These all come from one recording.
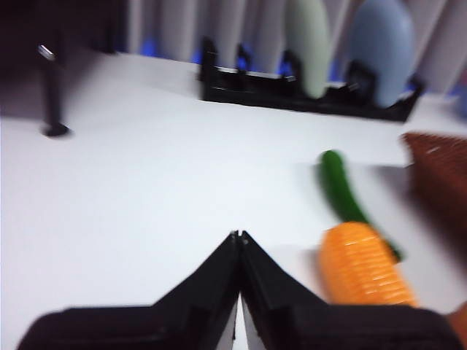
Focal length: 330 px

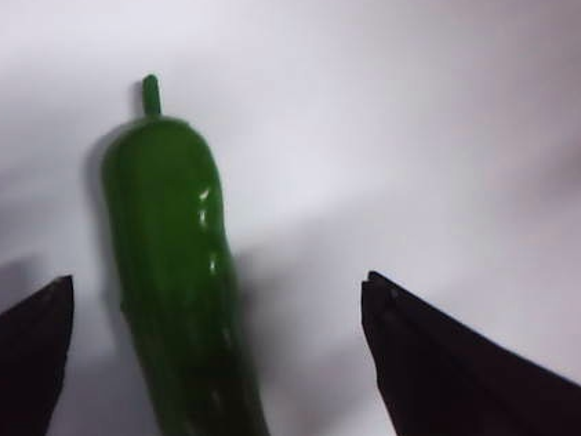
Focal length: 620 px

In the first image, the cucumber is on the right.
